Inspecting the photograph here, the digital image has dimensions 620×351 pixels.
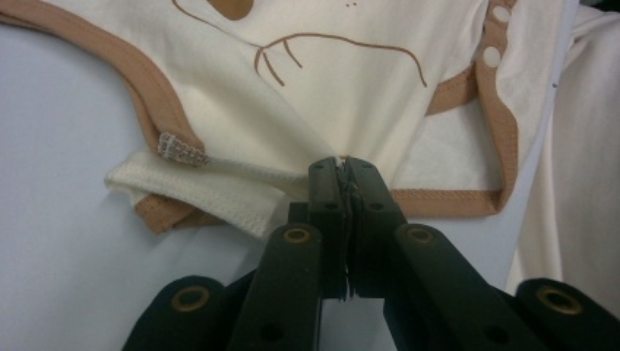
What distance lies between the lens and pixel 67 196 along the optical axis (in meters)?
0.107

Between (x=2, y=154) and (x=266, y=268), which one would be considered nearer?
(x=266, y=268)

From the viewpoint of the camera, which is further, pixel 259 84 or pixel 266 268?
pixel 259 84

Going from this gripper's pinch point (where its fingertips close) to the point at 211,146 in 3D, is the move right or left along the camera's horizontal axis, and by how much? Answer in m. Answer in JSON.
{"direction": "left", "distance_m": 0.040}

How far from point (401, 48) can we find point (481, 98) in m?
0.039

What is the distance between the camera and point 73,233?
0.103 meters

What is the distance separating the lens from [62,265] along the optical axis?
0.326ft

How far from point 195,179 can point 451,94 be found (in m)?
0.106

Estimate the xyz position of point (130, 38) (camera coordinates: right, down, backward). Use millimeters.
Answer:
(-72, -55, -126)

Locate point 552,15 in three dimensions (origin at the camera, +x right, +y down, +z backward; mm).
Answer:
(116, -77, -151)

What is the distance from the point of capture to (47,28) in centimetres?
12.7

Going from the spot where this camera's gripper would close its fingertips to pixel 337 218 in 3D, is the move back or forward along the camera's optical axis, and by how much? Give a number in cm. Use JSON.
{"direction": "back", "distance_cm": 3.8}

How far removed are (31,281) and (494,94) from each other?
17.8cm

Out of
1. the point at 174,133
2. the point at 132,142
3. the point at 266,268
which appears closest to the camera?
the point at 266,268

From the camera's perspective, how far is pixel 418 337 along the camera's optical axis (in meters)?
0.060

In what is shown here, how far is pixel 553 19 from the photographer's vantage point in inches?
5.90

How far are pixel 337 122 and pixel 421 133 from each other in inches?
1.35

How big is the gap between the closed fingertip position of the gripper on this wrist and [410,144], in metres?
0.037

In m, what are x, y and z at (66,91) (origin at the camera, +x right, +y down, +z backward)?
(-0.094, -0.032, -0.121)

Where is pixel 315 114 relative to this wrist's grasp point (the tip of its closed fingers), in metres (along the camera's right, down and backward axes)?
(-0.008, -0.030, -0.004)

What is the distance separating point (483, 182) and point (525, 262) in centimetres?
5.5

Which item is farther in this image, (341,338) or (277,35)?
(277,35)

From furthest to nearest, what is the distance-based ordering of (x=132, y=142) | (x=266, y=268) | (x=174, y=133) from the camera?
1. (x=132, y=142)
2. (x=174, y=133)
3. (x=266, y=268)

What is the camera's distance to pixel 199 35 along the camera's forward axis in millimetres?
122

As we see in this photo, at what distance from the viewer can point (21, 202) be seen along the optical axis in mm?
105

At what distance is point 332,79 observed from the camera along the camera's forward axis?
0.424 ft

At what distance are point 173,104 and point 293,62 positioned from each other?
2.09 inches
